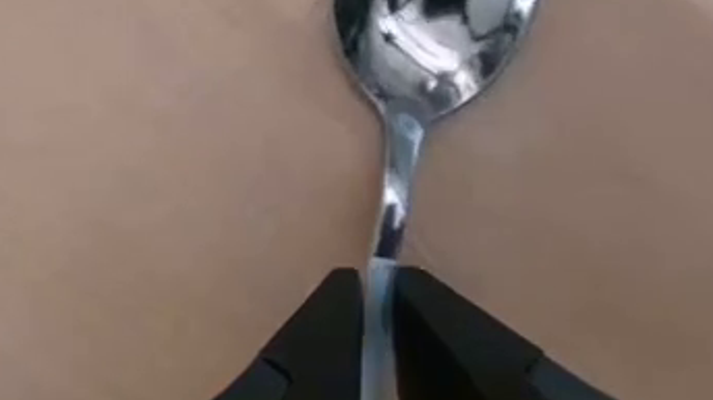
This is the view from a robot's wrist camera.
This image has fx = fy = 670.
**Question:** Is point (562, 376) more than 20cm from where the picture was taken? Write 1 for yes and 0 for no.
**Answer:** 0

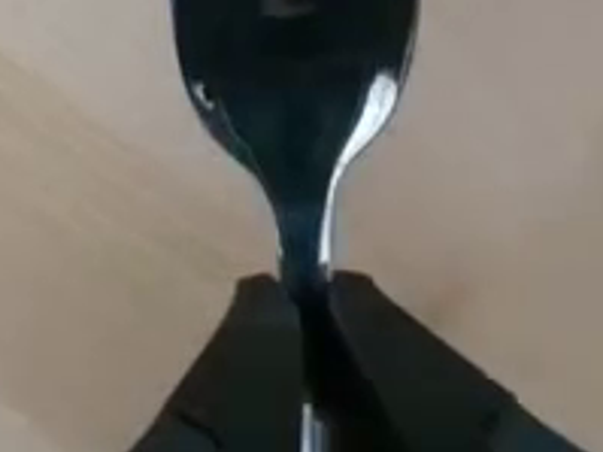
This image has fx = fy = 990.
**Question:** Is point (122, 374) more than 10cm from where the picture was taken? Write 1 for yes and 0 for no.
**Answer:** 1

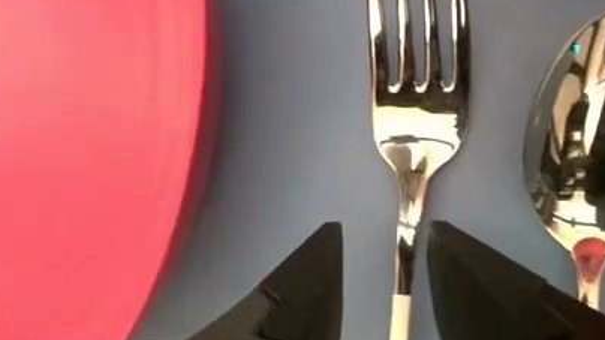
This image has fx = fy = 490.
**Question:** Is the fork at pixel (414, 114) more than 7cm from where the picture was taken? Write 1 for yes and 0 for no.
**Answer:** 1

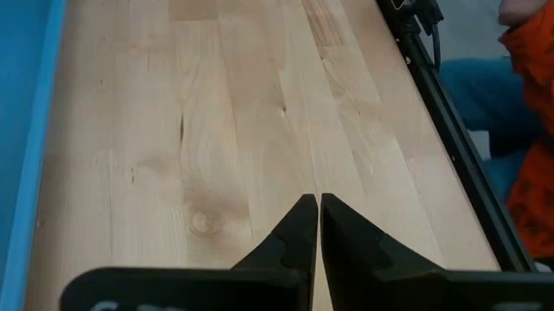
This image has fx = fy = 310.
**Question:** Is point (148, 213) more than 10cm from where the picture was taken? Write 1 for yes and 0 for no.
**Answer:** 1

